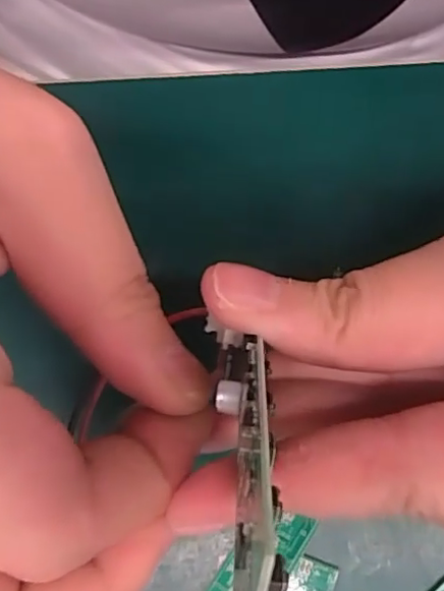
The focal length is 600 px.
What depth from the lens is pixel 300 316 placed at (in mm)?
103

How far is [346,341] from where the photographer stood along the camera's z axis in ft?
0.327

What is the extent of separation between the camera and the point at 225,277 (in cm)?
10.6

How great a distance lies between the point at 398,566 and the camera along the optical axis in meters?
0.160

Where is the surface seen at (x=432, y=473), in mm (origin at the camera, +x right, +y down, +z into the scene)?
(32, 27, 87)

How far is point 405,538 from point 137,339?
0.104 metres

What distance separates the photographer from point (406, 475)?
0.088m

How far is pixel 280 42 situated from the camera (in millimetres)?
268

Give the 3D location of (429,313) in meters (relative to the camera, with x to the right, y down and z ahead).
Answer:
(0.034, 0.003, 0.095)

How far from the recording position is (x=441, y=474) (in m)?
0.086

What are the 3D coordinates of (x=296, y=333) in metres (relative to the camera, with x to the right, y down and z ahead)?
(0.013, 0.007, 0.102)

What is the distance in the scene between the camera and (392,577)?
6.30 inches

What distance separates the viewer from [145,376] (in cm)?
10.9
